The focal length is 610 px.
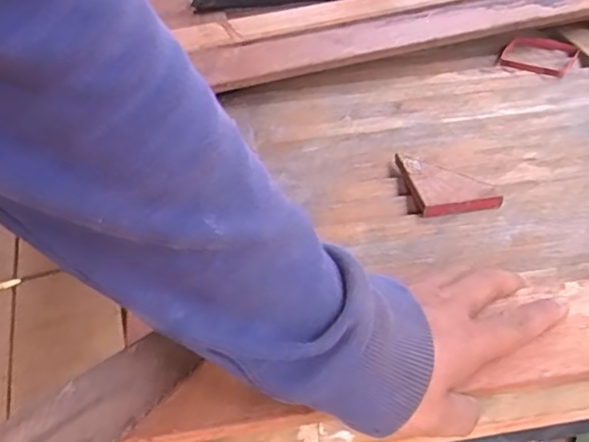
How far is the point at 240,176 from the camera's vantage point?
25.5 centimetres

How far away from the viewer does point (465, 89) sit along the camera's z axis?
0.63 m

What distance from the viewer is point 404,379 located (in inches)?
11.84

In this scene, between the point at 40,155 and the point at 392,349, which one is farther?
the point at 392,349

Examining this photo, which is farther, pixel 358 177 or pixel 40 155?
pixel 358 177

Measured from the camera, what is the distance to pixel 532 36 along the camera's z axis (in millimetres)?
686

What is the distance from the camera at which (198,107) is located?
9.33 inches

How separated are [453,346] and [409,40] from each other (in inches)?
15.85

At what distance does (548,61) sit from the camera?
65.6 centimetres

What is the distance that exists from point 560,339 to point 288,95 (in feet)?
1.25

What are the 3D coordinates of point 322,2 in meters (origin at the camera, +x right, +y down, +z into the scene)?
(0.036, -0.281, 0.780)

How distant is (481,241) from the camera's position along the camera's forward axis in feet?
1.51

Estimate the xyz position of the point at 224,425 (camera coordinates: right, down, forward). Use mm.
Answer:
(-38, 110, 330)

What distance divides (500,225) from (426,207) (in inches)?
2.25

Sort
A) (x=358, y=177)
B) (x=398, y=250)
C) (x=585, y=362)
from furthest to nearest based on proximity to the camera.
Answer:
(x=358, y=177) → (x=398, y=250) → (x=585, y=362)

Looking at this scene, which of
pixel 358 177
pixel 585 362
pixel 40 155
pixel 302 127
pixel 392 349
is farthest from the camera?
pixel 302 127

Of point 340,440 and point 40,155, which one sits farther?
point 340,440

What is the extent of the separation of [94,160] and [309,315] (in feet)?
0.39

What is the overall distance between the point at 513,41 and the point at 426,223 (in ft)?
1.04

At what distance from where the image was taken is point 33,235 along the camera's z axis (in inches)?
9.89

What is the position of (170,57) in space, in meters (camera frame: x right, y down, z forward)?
(-0.047, -0.061, 0.226)

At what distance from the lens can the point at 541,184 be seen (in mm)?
508

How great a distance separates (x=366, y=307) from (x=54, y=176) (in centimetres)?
15.0
